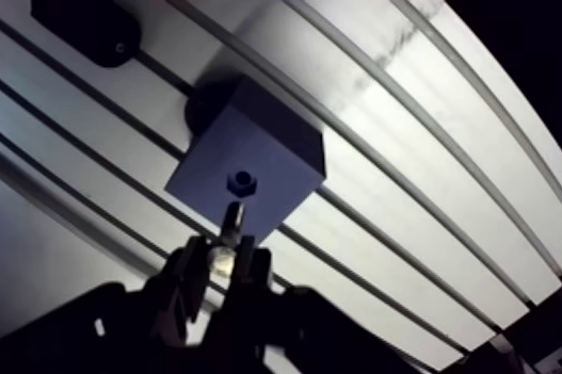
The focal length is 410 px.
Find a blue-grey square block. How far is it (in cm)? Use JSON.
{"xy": [259, 141], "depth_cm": 23.6}
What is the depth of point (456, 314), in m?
0.412
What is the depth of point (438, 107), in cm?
29.0
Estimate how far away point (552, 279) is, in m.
0.385
